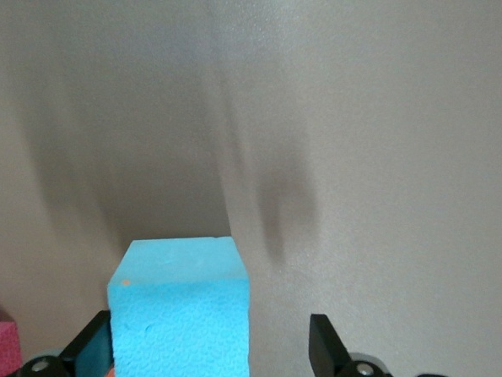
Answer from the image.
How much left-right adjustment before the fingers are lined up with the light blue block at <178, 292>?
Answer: 0.012 meters to the left.
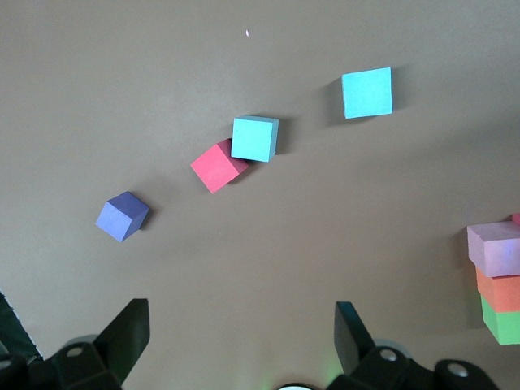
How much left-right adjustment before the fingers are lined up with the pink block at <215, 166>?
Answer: 0.064 meters to the left.
